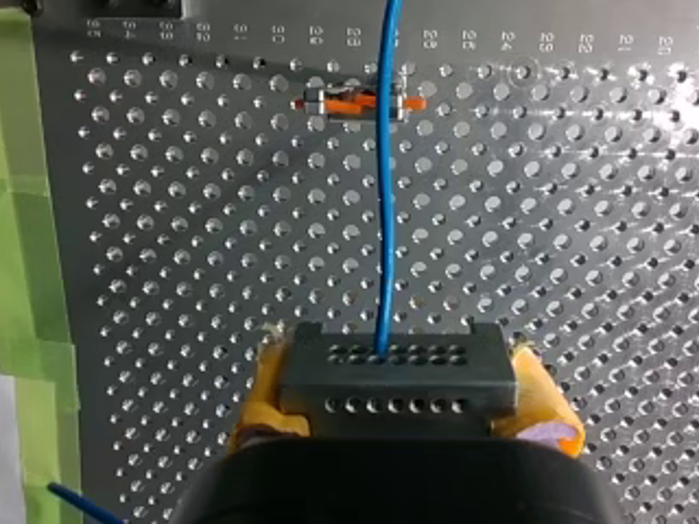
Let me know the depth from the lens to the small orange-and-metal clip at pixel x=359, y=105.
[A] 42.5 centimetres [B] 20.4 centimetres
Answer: [B] 20.4 centimetres
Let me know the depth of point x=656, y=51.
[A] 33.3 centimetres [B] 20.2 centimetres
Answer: [A] 33.3 centimetres
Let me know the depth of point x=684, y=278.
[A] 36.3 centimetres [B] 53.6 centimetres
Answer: [A] 36.3 centimetres
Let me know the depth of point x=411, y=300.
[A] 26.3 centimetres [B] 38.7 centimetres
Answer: [B] 38.7 centimetres
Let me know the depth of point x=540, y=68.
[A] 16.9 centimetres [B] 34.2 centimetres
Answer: [B] 34.2 centimetres
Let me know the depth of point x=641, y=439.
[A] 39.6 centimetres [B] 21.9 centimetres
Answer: [A] 39.6 centimetres
